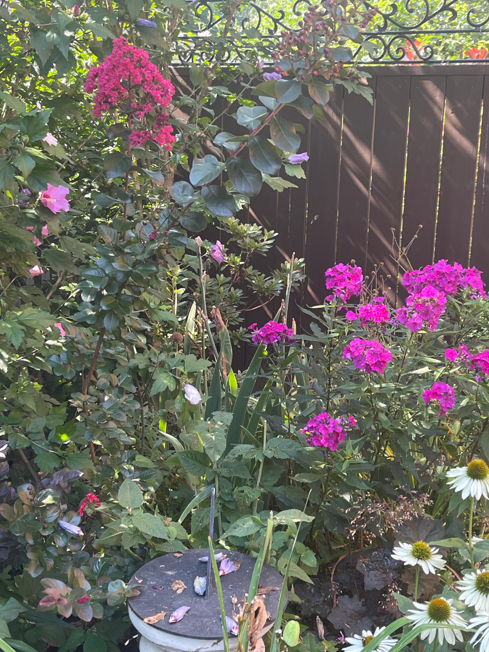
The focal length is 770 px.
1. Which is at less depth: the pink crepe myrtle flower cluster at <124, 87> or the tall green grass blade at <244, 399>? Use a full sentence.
Of the pink crepe myrtle flower cluster at <124, 87> and the tall green grass blade at <244, 399>, the one in front from the camera's view is the pink crepe myrtle flower cluster.
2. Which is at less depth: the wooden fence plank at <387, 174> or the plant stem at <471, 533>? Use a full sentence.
Of the wooden fence plank at <387, 174> and the plant stem at <471, 533>, the one in front from the camera's view is the plant stem.
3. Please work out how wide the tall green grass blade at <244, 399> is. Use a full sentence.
The tall green grass blade at <244, 399> is approximately 0.03 metres in width.
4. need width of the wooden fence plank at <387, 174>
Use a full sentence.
Edge to edge, the wooden fence plank at <387, 174> spans 0.14 metres.
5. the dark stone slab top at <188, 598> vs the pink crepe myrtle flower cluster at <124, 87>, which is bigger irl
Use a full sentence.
In the comparison of the dark stone slab top at <188, 598> and the pink crepe myrtle flower cluster at <124, 87>, the larger is the dark stone slab top.
